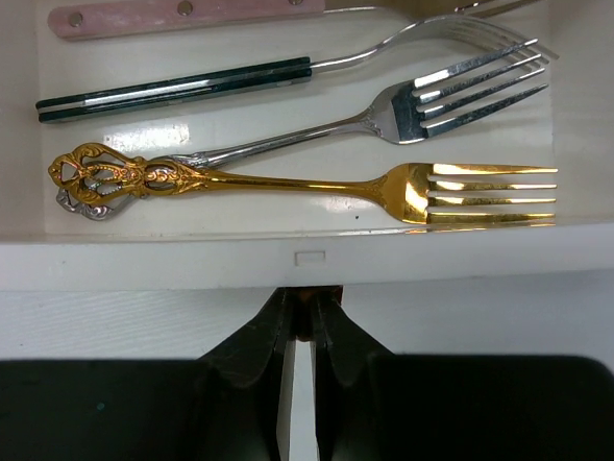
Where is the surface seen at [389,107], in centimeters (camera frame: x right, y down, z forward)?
(3.5, -5.1, 17.3)

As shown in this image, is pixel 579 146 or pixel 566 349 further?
pixel 566 349

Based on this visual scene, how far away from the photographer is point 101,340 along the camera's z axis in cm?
25.7

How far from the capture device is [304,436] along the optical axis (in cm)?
26.1

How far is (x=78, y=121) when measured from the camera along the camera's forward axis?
17.3 centimetres

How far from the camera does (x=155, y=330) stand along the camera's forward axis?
0.259 meters

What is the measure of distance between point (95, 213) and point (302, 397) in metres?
0.166

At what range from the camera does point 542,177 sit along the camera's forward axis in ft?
0.587

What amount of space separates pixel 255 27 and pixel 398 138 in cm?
7.6

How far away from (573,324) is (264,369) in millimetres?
270

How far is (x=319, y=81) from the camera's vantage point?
174mm

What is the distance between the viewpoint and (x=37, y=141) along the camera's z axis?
0.169m

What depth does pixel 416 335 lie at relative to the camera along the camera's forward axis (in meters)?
0.264

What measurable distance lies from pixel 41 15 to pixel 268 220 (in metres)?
0.128

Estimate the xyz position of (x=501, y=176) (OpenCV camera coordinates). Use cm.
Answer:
(8.4, -2.3, 17.8)

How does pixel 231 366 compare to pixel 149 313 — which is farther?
pixel 149 313

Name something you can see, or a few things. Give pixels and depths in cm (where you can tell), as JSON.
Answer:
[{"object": "gold fork", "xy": [317, 183], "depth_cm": 17.5}, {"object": "small brown handle", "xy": [305, 293]}, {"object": "open drawer", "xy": [441, 260], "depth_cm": 11.4}, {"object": "silver fork", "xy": [420, 107], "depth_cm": 17.3}, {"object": "pink handle", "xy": [180, 9], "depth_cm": 17.0}, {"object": "green-handled fork", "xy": [180, 86], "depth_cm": 16.9}]

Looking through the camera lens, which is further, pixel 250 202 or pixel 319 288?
pixel 250 202
